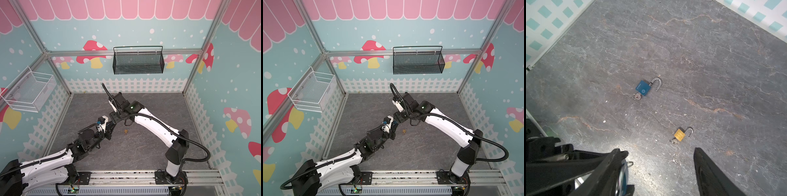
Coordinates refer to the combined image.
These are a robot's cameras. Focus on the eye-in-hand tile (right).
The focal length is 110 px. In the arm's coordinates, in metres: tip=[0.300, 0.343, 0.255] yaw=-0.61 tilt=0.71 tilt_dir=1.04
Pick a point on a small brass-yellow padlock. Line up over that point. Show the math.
Small brass-yellow padlock: at (679, 134)
Going straight down, the gripper lands at: (661, 132)
Offset right in the picture ≈ 0.051 m
Offset up in the picture ≈ -0.006 m
Picture right, in the arm's axes = (cos(yaw), sin(yaw)) = (cos(-0.61), sin(-0.61)) = (0.820, -0.573)
Picture up, in the arm's axes = (-sin(yaw), cos(yaw)) = (0.573, 0.820)
Move = offset right × picture right + offset up × picture up = 0.051 × (0.820, -0.573) + (-0.006) × (0.573, 0.820) = (0.038, -0.034) m
Goal = tip + move = (0.300, 0.343) + (0.038, -0.034) = (0.338, 0.309) m
Distance to move = √(0.038² + (-0.034)²) = 0.051 m
Lined up before the move (within 0.02 m)? 0.051 ≥ 0.02, so no
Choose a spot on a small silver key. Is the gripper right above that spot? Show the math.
Small silver key: at (636, 96)
Going straight down, the gripper lands at: (661, 132)
Offset right in the picture ≈ -0.080 m
Offset up in the picture ≈ 0.100 m
Picture right, in the arm's axes = (cos(yaw), sin(yaw)) = (cos(-0.61), sin(-0.61)) = (0.820, -0.573)
Picture up, in the arm's axes = (-sin(yaw), cos(yaw)) = (0.573, 0.820)
Move = offset right × picture right + offset up × picture up = -0.080 × (0.820, -0.573) + 0.100 × (0.573, 0.820) = (-0.008, 0.128) m
Goal = tip + move = (0.300, 0.343) + (-0.008, 0.128) = (0.292, 0.471) m
Distance to move = √((-0.008)² + 0.128²) = 0.128 m
Lined up (within 0.02 m)? 0.128 ≥ 0.02, so no
